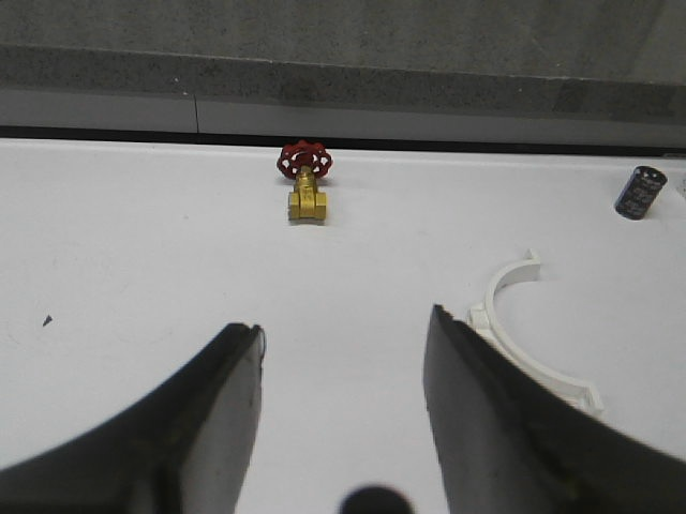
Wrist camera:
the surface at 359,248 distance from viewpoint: 46.3 cm.
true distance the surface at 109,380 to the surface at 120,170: 23.5 cm.
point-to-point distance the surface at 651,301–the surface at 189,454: 47.1 cm.
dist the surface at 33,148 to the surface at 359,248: 33.7 cm.
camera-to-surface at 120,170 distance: 50.9 cm.
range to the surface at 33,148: 52.0 cm.
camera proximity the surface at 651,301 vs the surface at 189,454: The surface at 189,454.
